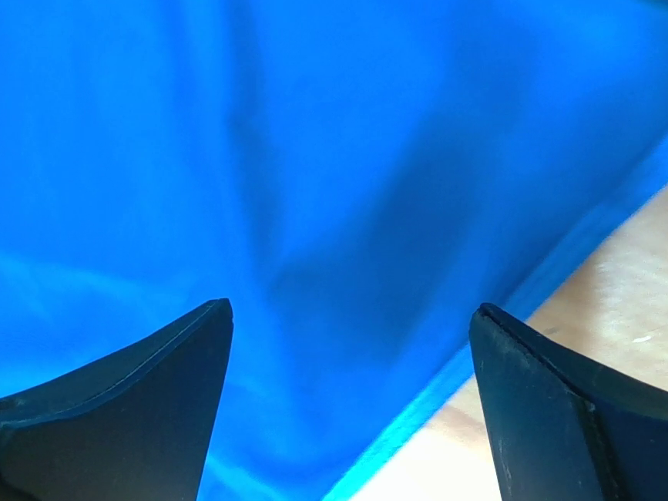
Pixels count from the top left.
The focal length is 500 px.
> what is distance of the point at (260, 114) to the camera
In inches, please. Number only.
6.5
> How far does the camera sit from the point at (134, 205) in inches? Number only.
7.5
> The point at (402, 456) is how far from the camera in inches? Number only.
7.0
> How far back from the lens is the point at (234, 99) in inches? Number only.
6.6
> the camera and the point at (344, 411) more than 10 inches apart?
no
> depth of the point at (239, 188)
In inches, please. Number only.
6.9
